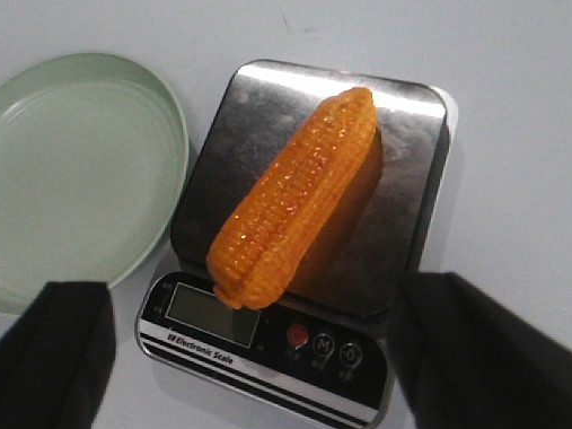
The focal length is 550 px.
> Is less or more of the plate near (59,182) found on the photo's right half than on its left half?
less
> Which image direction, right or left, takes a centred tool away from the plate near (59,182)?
right
